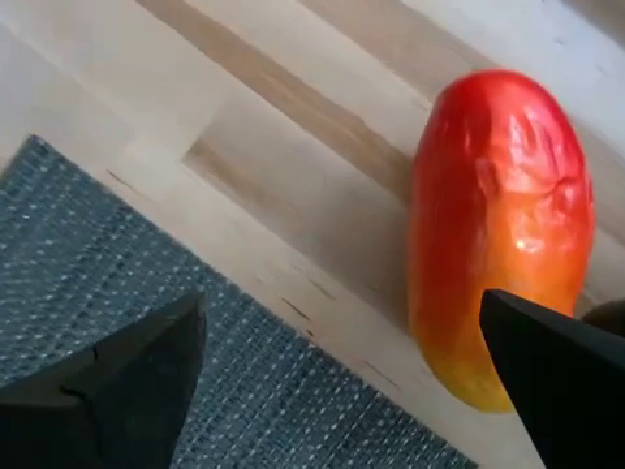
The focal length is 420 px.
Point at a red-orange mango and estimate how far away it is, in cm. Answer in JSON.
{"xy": [504, 223], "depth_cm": 12.5}
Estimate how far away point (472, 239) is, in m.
0.13
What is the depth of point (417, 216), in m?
0.14
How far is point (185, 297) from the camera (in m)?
0.10
